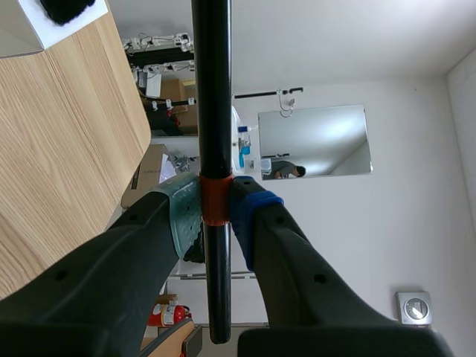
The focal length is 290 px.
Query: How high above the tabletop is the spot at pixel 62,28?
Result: roughly 3.3 inches
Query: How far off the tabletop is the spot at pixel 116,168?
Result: roughly 0.0 inches
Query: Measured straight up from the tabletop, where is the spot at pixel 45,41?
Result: roughly 3.3 inches
